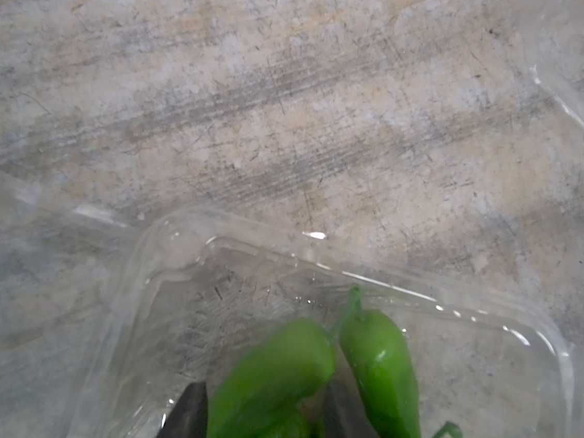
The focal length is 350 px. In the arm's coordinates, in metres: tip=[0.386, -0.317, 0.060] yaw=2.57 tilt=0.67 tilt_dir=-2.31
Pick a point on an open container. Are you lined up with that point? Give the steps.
Open container: pixel (395, 288)
Going straight down, the gripper lands at: (253, 362)
Gap right in the image ~ 0.062 m
Gap up in the image ~ 0.027 m
Image right, in the arm's axes = (cos(yaw), sin(yaw)) = (cos(2.57), sin(2.57)) = (-0.841, 0.541)
Image up, in the arm's axes = (-sin(yaw), cos(yaw)) = (-0.541, -0.841)
Move = gap right * image right + gap up * image up = 0.062 * (-0.841, 0.541) + 0.027 * (-0.541, -0.841) = (-0.067, 0.011) m
New position = tip + move = (0.386, -0.317) + (-0.067, 0.011) = (0.319, -0.306) m
Distance to move = sqrt((-0.067)**2 + 0.011**2) = 0.068 m
Lined up (within 0.02 m)? 0.068 >= 0.02, so no
